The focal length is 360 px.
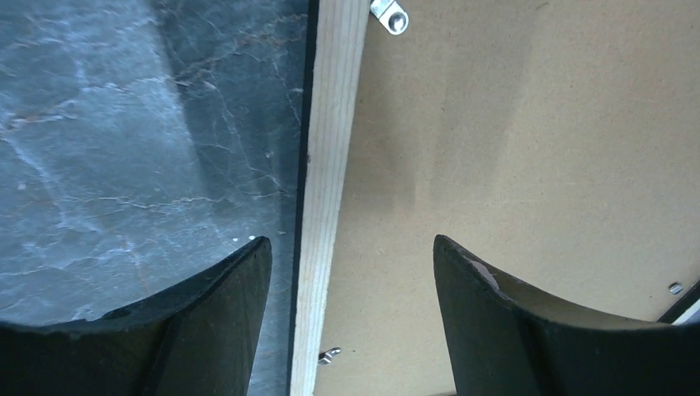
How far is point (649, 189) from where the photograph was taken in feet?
0.663

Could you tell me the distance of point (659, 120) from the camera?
0.171m

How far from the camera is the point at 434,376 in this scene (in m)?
0.274

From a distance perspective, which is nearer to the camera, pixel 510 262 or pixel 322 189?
pixel 322 189

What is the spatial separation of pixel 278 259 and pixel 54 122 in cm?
10.2

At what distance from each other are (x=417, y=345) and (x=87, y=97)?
0.228 meters

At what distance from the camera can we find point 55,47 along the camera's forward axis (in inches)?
4.17

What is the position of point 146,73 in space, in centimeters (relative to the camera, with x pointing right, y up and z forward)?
(-6.8, 4.1, 11.5)

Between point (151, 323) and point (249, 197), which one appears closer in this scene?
point (151, 323)

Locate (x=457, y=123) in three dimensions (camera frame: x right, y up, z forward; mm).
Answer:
(44, 32, 152)

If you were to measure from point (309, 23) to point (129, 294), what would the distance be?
0.150m

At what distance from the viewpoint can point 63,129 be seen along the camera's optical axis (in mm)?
120

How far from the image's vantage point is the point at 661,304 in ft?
0.976

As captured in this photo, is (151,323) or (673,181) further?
(673,181)

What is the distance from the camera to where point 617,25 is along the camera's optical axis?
5.44 inches

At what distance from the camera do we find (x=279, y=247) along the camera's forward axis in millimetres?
170

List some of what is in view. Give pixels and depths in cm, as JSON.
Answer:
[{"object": "backing board", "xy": [536, 149], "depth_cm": 16.9}, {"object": "table", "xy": [123, 124], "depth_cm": 12.3}]

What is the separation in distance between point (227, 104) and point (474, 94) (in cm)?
9.7
